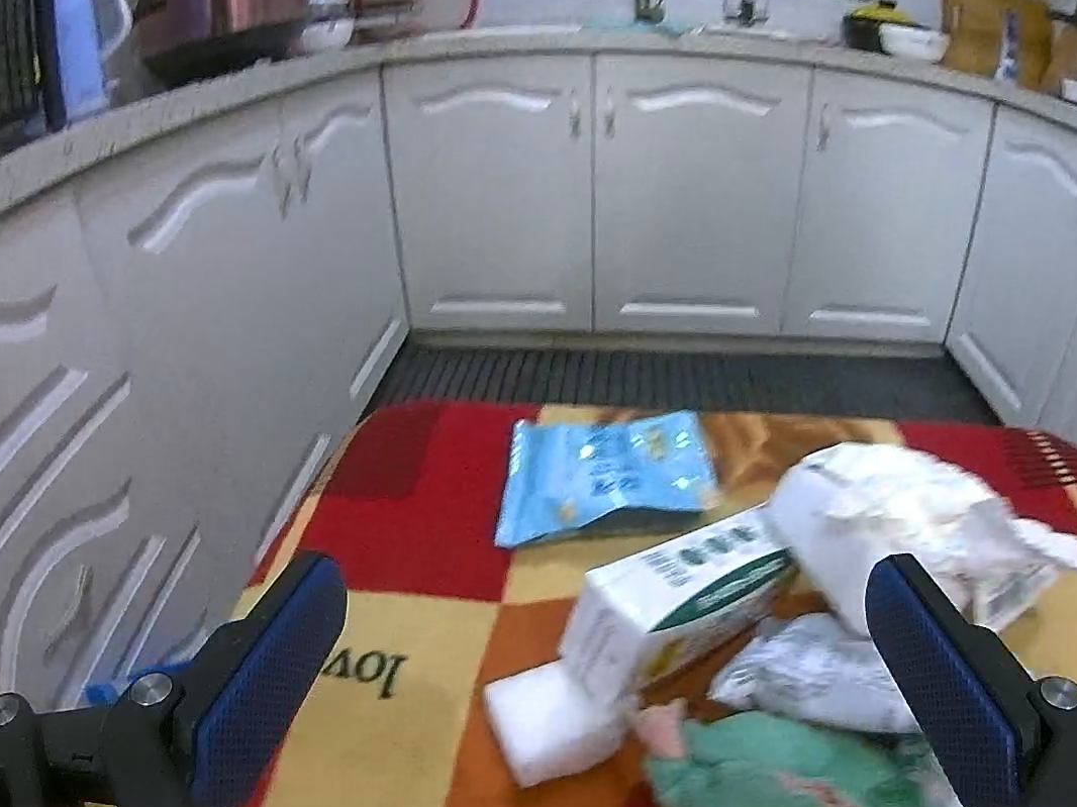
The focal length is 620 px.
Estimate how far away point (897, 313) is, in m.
1.43
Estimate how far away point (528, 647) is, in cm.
27.7
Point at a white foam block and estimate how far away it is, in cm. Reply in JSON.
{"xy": [550, 730], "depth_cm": 21.1}
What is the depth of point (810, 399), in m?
1.35
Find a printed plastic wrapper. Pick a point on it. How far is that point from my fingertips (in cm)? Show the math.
Where the fingertips would meet: pixel (605, 554), depth ≈ 13.1 cm
Printed plastic wrapper: pixel (640, 476), depth ≈ 32.9 cm
Ahead = object depth − fingertip depth = 32.9 − 13.1 = 19.8 cm
Right of the fingertips ≈ 1.8 cm
Down from the fingertips ≈ 1.0 cm
Total distance = √(ahead² + right² + down²) = √(19.8² + 1.8² + 1.0²) = 19.9 cm
